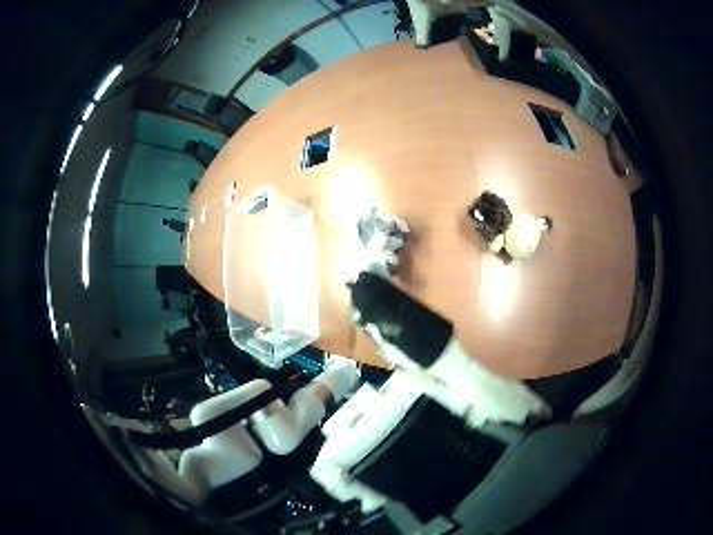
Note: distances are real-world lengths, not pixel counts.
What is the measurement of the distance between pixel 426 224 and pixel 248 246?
57.0cm

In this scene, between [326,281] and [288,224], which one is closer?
[288,224]

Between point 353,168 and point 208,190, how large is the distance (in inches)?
73.53

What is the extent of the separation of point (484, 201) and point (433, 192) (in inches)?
5.15

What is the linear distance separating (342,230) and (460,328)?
0.381m

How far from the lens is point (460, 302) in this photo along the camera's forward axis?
1.023ft

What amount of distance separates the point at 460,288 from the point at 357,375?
386mm

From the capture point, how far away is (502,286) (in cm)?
26.8

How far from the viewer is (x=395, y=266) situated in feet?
1.162

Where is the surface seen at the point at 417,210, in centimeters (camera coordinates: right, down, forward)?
(15.2, -12.1, 35.9)

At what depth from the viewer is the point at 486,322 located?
0.280 metres

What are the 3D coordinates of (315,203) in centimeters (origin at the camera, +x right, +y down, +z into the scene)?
(-11.6, -19.0, 51.2)

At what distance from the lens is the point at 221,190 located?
3.456 feet

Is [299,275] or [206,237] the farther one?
[206,237]

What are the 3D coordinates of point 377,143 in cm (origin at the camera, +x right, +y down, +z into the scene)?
(7.4, -33.8, 40.7)

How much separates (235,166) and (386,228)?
1.293 metres

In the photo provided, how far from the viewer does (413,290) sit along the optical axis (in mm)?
363

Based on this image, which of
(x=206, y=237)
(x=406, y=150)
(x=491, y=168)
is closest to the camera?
(x=491, y=168)

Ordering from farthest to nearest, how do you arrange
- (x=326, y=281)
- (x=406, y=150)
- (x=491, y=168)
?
(x=326, y=281), (x=406, y=150), (x=491, y=168)

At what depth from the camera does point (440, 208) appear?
335 millimetres

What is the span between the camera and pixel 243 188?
810mm

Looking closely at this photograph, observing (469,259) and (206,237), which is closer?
(469,259)

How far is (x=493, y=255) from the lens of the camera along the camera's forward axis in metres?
0.279
